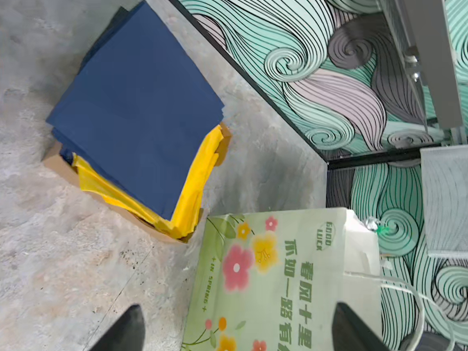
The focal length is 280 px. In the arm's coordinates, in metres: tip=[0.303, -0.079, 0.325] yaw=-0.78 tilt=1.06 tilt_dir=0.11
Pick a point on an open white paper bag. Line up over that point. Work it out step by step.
Open white paper bag: at (277, 288)
Spot straight below the gripper: (13, 268)
Offset right in the image ≈ 0.256 m
Offset up in the image ≈ -0.032 m
Image right, in the arm's axes = (cos(yaw), sin(yaw)) = (cos(-0.78), sin(-0.78)) = (0.711, -0.703)
Image up, in the arm's axes = (-sin(yaw), cos(yaw)) = (0.703, 0.711)
Move = offset right · image right + offset up · image up = 0.256 · (0.711, -0.703) + (-0.032) · (0.703, 0.711) = (0.160, -0.203) m
New position = tip + move = (0.303, -0.079) + (0.160, -0.203) = (0.463, -0.282) m
Length of the move = √(0.160² + (-0.203)²) = 0.258 m
Lined up before moving (within 0.02 m)? 0.258 ≥ 0.02, so no
